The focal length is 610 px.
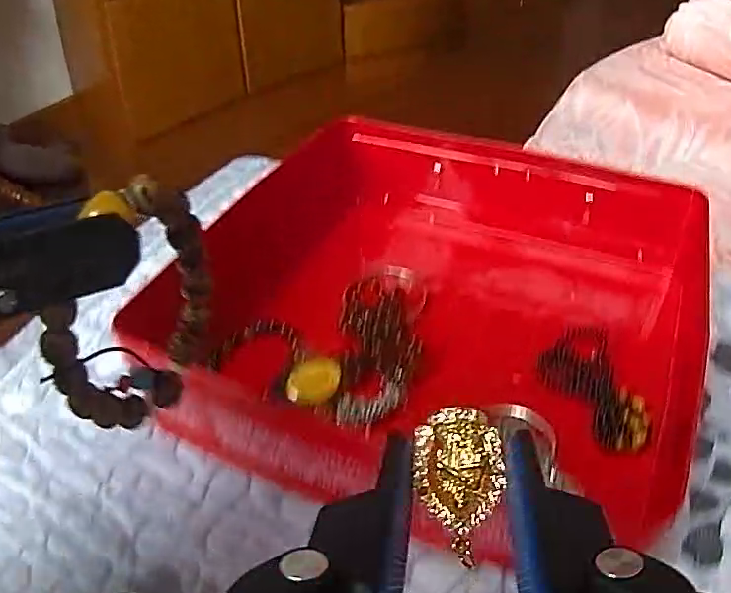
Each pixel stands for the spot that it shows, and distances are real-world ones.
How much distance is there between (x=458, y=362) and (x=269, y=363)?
0.332ft

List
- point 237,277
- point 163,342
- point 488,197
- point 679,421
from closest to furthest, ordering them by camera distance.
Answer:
point 679,421, point 163,342, point 237,277, point 488,197

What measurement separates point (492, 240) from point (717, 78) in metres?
0.601

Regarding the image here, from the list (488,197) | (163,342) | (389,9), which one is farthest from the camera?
(389,9)

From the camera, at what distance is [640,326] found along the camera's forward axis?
322mm

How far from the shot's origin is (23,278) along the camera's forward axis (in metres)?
0.114

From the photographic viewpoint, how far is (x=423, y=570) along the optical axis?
0.754 feet

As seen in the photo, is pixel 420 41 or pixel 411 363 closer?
pixel 411 363

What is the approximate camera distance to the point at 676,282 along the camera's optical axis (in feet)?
1.102

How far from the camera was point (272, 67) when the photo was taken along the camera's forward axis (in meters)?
1.700

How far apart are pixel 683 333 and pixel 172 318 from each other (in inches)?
10.26

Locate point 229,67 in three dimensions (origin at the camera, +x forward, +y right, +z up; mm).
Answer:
(1601, -397, 637)

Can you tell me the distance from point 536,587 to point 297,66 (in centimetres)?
185.7

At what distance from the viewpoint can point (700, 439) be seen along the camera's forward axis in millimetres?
259

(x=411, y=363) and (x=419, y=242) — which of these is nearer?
(x=411, y=363)

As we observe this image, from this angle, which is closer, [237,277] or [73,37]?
[237,277]

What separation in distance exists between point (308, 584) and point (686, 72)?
88.6 cm

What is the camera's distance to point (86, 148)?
1.677m

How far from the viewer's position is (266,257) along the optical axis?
0.356 m

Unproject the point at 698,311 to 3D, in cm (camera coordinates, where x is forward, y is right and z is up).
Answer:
(24.8, 15.2, -0.7)

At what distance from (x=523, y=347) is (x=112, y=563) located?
23.5 cm

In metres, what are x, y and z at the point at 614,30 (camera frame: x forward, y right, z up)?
(2.274, 1.039, 1.159)

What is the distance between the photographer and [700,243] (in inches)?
11.18
